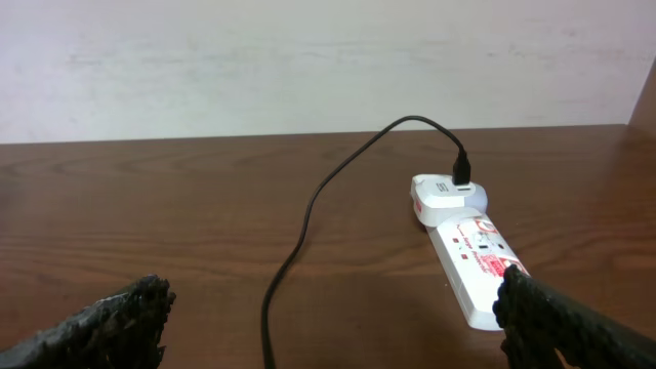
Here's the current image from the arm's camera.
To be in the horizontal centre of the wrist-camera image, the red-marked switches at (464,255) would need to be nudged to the left.
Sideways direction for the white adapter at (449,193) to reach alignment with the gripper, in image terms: left.
